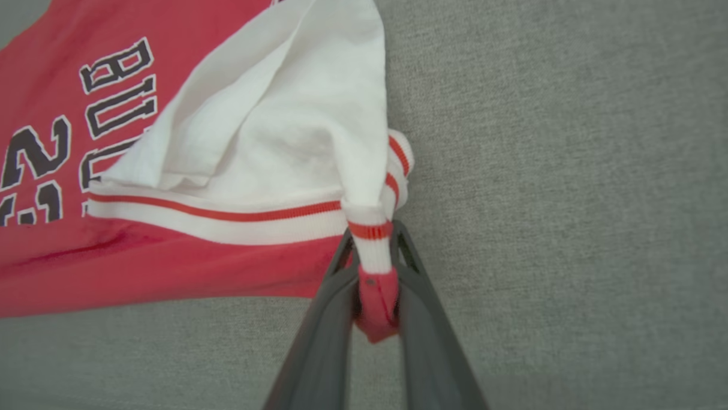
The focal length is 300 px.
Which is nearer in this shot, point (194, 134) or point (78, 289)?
point (194, 134)

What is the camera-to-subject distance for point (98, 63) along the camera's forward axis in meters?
0.18

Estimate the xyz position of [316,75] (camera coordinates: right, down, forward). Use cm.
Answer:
(-2.0, -5.6, 12.8)

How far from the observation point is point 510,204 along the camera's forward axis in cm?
10.9

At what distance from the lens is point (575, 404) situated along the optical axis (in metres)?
0.10

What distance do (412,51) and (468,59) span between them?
0.02m

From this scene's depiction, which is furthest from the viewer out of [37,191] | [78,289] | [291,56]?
[37,191]

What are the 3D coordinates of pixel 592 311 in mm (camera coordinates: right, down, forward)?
(78, 37, 99)

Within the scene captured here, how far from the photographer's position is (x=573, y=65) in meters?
0.11

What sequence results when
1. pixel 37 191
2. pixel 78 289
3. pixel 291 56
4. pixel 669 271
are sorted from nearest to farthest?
pixel 669 271
pixel 291 56
pixel 78 289
pixel 37 191

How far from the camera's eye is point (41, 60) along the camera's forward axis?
0.19m

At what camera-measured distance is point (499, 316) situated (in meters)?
0.11

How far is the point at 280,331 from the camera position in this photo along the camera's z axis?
0.427 ft

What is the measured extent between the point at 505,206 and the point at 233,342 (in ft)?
0.43

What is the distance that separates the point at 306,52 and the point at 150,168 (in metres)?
0.09

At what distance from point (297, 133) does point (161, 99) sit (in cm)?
10.4

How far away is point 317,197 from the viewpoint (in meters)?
0.12

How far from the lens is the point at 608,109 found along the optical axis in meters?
0.10

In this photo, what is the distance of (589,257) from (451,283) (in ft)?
0.15

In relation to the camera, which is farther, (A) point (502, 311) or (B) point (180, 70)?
(B) point (180, 70)

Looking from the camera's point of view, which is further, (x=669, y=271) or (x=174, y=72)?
(x=174, y=72)

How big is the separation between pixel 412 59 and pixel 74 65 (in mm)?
226

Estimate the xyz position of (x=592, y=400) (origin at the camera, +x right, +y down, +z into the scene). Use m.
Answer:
(0.078, 0.067, 0.098)
